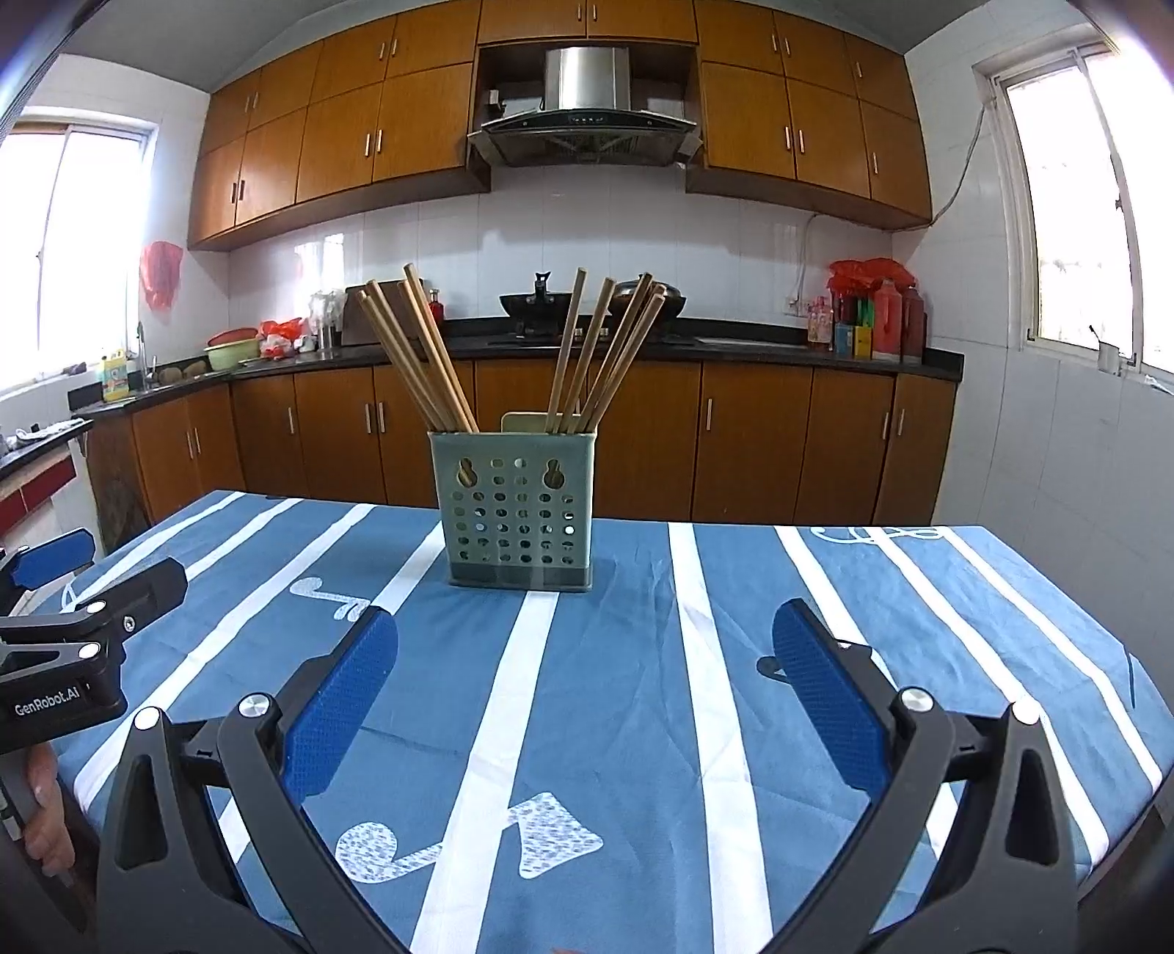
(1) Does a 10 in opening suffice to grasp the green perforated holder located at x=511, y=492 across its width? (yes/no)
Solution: yes
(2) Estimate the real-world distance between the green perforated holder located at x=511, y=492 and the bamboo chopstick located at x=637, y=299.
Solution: I'd say 17.8 cm.
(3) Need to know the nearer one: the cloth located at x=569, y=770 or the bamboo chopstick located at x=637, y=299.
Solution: the cloth
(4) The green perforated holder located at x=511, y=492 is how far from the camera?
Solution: About 36.1 cm from the camera.
